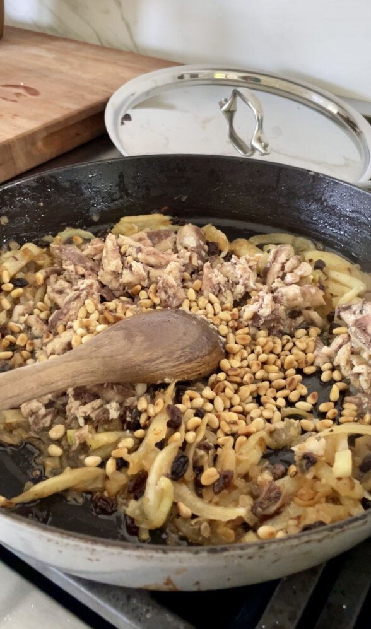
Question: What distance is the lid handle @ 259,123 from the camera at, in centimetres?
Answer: 69

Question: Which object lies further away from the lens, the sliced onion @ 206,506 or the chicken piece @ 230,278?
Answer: chicken piece

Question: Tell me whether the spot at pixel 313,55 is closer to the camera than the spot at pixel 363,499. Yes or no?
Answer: no

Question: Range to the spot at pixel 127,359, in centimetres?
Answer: 56

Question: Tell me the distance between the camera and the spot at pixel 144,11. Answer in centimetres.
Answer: 88

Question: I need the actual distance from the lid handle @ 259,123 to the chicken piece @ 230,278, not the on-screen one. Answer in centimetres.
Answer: 15

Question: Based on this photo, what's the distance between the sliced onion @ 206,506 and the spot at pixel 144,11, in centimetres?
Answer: 60

